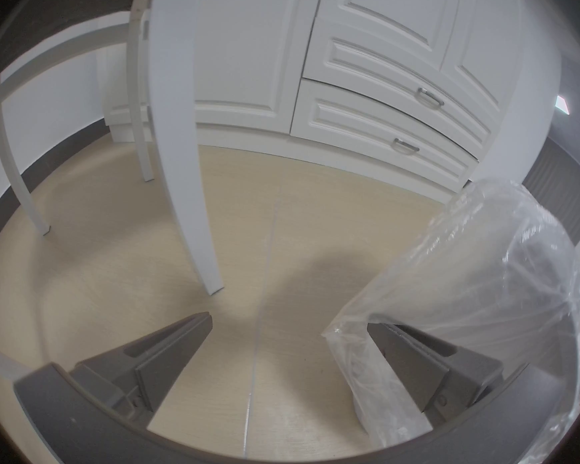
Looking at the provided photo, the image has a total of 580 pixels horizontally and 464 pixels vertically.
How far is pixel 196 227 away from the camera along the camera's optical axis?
0.138 meters

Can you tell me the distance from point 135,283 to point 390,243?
51.9 cm

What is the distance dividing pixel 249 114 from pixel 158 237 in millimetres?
445

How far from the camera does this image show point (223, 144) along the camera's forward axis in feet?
1.823

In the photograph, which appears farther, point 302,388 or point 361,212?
point 361,212

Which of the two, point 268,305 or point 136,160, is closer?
point 268,305

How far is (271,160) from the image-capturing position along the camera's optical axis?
1.818 ft

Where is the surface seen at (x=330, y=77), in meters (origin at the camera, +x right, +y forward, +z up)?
(0.115, 0.376, 0.433)

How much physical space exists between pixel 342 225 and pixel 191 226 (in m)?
0.331

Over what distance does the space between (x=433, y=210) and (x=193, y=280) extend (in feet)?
2.695

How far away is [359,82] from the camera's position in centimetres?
37.5

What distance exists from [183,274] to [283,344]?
0.182m

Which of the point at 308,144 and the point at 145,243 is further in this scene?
the point at 308,144

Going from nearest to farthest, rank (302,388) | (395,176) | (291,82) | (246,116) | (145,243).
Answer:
(302,388) → (145,243) → (291,82) → (246,116) → (395,176)

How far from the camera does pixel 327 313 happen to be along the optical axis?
0.245m

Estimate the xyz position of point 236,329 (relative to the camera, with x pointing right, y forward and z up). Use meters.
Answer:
(-0.071, 0.206, -0.130)

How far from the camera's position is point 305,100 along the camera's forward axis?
435 mm

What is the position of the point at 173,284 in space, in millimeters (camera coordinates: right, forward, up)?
(-176, 225, -79)

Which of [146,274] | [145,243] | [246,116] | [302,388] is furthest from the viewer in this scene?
[246,116]

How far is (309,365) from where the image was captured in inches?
7.49

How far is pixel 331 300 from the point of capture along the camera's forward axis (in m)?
0.262

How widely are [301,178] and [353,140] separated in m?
0.229

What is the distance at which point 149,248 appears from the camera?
0.251m
